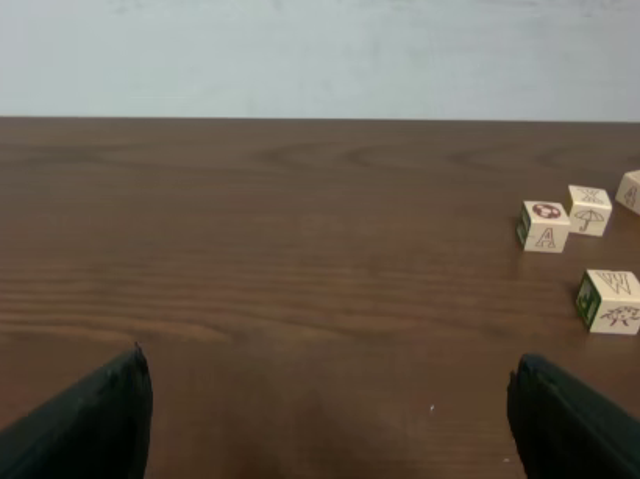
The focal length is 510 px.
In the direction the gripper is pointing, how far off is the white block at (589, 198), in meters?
0.304 m

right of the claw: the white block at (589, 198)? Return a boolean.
true

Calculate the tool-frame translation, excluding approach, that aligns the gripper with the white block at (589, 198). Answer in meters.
right by 0.213 m; down by 0.111 m

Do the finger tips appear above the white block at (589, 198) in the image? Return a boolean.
false

